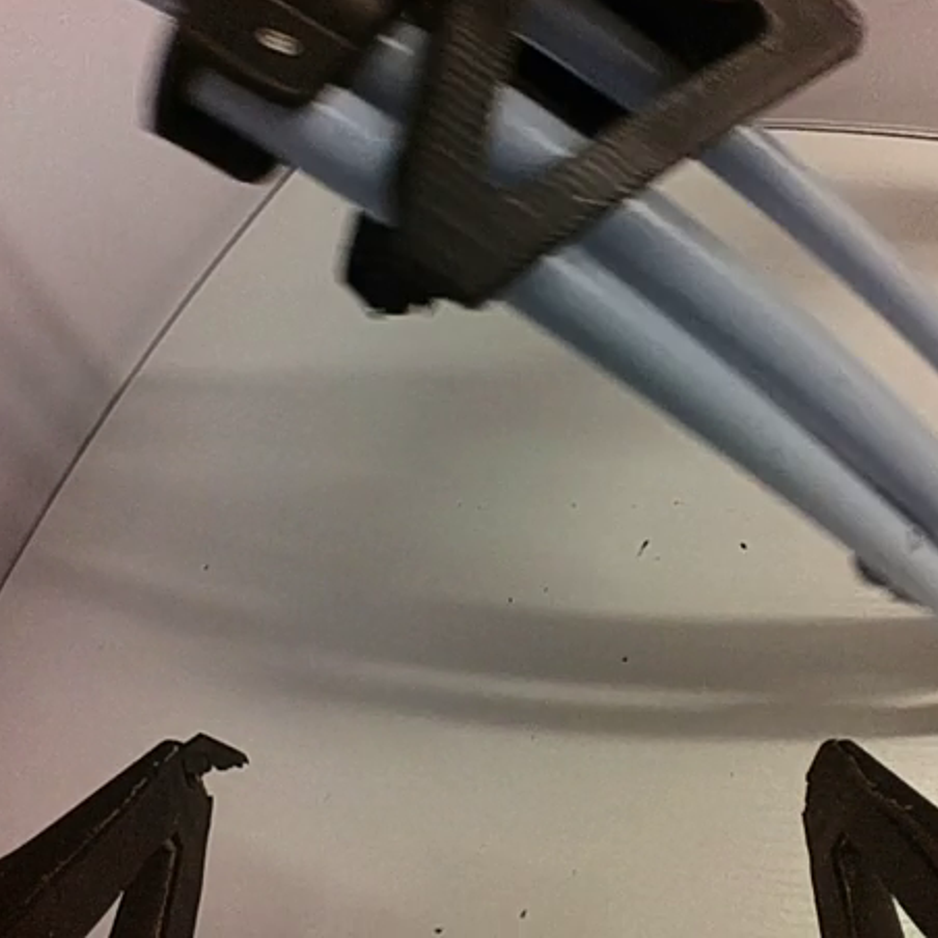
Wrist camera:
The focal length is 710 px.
### Can you tell me how I should move the hand, sideways, vertically and forward or back, to get to the legs at (802,420) in cm? Answer in a sentence.
The arm brings its fingertips to the legs at (802,420) by translating the gripper 5.6cm right, 3.4cm up and 5.6cm forward.

